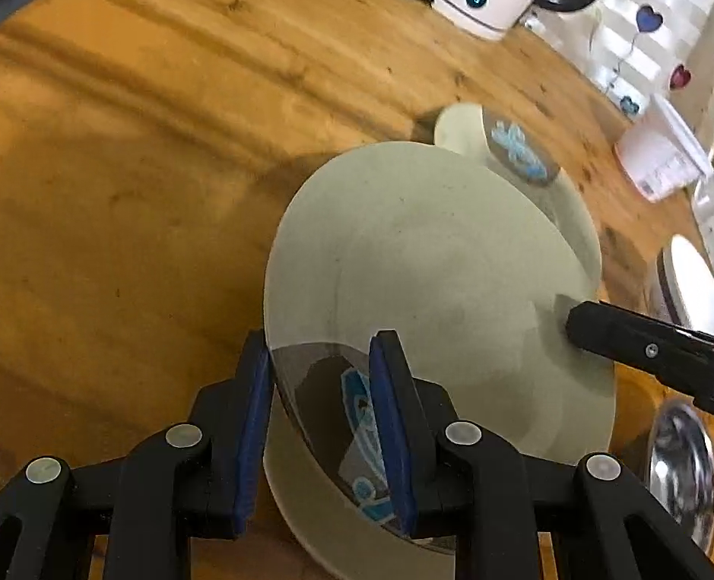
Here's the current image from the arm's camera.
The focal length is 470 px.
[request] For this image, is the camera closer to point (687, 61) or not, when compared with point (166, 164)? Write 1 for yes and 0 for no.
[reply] 0
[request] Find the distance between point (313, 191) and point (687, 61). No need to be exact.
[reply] 30 inches
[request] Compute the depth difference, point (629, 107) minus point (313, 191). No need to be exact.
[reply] 20 inches
